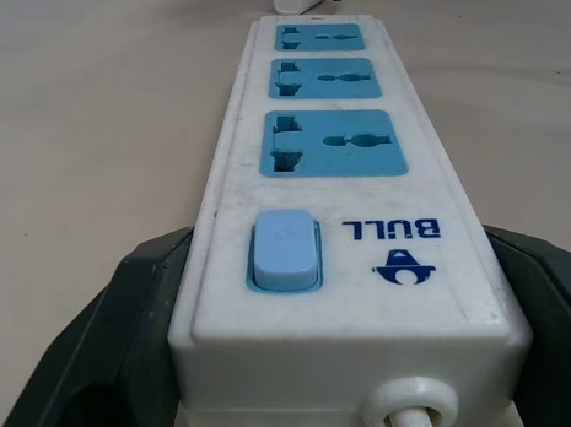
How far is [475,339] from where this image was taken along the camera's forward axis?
0.070 metres

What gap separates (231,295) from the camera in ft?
0.249

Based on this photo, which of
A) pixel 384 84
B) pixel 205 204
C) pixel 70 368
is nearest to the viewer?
pixel 70 368

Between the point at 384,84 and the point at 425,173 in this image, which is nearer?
the point at 425,173

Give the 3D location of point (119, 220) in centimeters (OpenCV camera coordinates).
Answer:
(-5.4, 0.2, 15.7)

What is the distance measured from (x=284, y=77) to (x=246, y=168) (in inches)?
2.11

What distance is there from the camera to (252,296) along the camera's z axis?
0.248 ft

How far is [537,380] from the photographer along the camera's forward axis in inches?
2.79

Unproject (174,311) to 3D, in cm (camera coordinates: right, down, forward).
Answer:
(-1.7, 1.5, 7.6)

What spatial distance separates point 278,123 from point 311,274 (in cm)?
6.1

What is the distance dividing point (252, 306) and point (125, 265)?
22 millimetres

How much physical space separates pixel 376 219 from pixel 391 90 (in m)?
0.065

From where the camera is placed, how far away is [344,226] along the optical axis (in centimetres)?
8.9

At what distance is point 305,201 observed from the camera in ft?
0.310

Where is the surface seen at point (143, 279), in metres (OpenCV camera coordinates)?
(-0.022, 0.010, 0.074)

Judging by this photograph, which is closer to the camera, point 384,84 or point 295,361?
point 295,361

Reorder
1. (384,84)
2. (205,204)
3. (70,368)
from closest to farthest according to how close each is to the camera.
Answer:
(70,368) → (205,204) → (384,84)

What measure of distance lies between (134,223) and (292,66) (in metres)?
0.073

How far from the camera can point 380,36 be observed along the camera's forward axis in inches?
7.18

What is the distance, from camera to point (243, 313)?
0.073 metres

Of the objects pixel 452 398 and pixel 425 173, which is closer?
pixel 452 398

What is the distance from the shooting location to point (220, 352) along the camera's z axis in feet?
0.235
